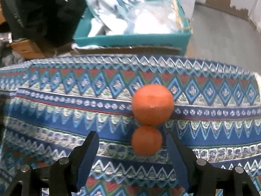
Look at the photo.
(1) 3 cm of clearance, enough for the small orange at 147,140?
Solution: No.
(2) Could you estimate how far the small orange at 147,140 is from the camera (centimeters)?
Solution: Roughly 18.7 cm from the viewpoint.
